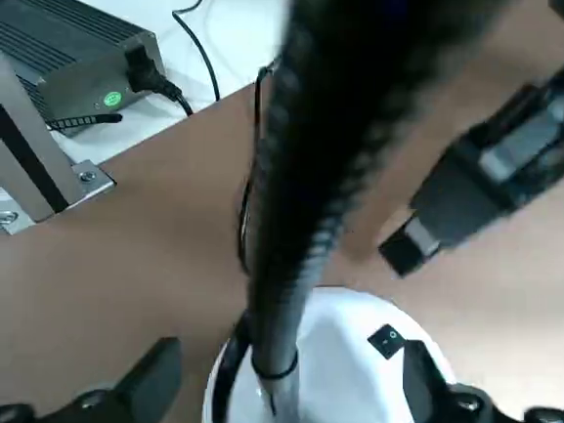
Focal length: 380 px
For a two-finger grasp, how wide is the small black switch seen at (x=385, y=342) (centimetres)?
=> About 1.7 cm
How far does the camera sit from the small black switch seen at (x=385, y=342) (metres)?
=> About 0.221 m
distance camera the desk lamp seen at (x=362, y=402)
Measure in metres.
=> About 0.202 m
